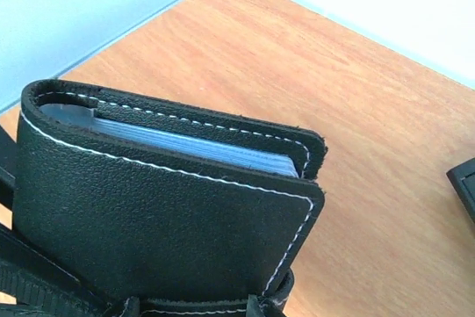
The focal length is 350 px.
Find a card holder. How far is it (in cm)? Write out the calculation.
Pixel: (147, 219)
Opposite edges: (16, 173), (307, 234)
Apparent size = √((307 − 16)² + (234 − 173)²) = 297 px
Physical size ≈ 6.8 cm
Distance = focal length × physical size ÷ apparent size = 350 × 6.8 ÷ 297 = 8.0 cm
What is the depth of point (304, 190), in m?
0.075
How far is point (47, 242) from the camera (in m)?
0.085
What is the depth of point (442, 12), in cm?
45.1
